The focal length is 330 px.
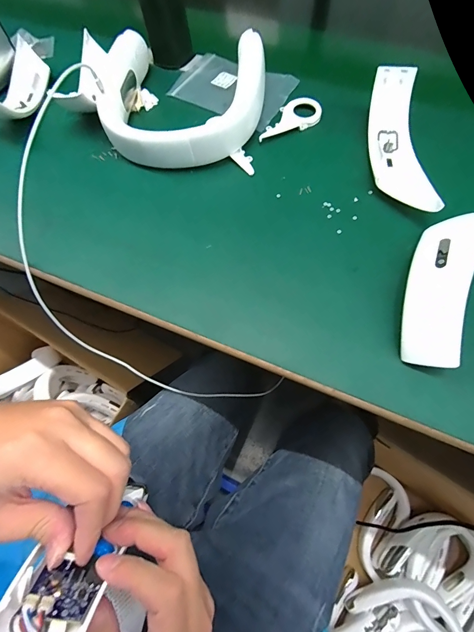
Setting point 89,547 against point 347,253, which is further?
point 347,253

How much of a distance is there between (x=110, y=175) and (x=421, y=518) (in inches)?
39.00

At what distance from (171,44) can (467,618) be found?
1.282 m

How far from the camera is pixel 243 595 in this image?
0.352m

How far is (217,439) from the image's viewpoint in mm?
481

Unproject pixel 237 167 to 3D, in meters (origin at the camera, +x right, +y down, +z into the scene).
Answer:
(0.000, -0.172, 0.381)

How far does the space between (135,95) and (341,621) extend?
3.723ft

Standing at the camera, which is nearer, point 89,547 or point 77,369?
point 89,547

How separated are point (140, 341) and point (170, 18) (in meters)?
0.602

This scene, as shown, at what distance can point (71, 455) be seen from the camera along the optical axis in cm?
18.9

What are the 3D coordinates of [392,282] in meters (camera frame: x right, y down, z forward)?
(0.145, -0.032, 0.308)

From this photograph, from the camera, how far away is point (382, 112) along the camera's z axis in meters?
0.384

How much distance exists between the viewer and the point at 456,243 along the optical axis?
11.21 inches

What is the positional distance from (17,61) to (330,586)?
2.580 ft

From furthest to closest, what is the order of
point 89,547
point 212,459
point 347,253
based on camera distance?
point 212,459
point 347,253
point 89,547

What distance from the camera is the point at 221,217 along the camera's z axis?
1.285 feet

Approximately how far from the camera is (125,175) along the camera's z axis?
40.1 centimetres

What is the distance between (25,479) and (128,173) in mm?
344

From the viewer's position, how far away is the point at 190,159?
0.368m

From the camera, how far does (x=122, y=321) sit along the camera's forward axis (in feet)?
2.546

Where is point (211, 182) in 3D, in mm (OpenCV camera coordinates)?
(-29, -158, 390)

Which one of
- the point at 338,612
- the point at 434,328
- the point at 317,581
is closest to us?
the point at 434,328

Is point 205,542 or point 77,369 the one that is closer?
point 205,542
